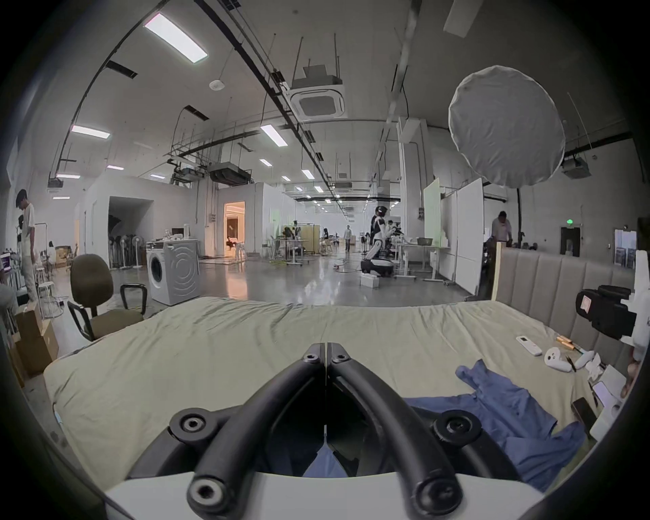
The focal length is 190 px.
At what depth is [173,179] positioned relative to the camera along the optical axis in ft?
17.639

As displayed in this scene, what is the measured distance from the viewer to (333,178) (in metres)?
7.834

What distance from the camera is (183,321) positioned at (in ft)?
2.308

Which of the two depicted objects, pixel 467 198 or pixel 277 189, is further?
pixel 277 189

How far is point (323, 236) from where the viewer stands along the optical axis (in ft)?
23.234

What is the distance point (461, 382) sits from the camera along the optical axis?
0.374 meters

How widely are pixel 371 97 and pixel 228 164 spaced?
4978 mm

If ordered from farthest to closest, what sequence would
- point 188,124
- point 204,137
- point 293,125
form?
point 204,137 → point 188,124 → point 293,125

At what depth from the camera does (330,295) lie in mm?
2903

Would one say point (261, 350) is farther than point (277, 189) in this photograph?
No

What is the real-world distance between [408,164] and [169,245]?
6420mm

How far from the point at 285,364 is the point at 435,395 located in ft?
1.392

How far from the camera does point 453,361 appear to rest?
47.2 centimetres

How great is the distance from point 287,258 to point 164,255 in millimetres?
4596

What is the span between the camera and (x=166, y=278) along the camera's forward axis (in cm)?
180.7

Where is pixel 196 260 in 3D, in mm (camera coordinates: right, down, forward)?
(-1798, -9, 2304)

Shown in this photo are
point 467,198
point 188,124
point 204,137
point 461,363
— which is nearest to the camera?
point 461,363

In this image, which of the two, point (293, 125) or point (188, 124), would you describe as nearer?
point (293, 125)

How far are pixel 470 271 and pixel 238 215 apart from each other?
7673 millimetres

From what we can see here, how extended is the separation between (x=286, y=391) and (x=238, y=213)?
809.0 cm

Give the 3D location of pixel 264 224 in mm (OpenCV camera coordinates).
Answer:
(-2249, -1354, 6840)

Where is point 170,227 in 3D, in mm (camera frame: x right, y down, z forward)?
(-5577, -1209, 5445)

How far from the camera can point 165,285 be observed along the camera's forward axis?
5.991 ft
